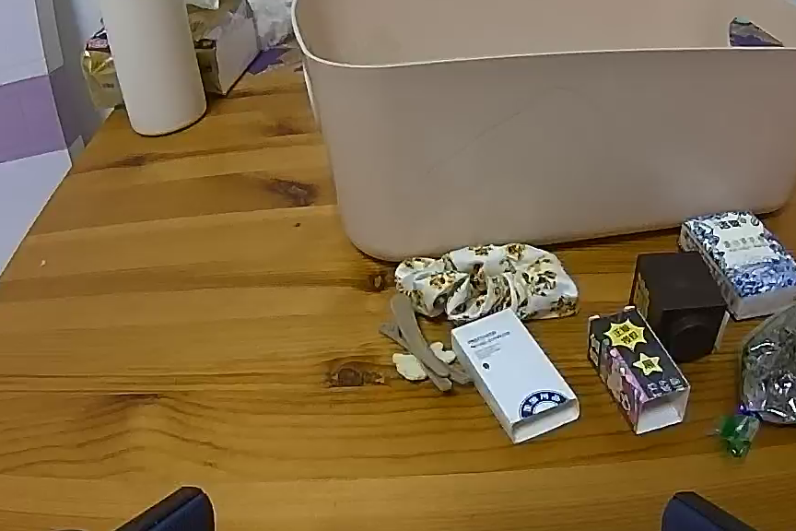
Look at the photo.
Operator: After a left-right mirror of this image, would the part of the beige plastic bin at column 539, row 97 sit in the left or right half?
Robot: left
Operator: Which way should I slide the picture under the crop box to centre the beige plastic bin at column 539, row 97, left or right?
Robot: left
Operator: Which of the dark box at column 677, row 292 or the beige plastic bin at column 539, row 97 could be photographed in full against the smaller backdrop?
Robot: the dark box
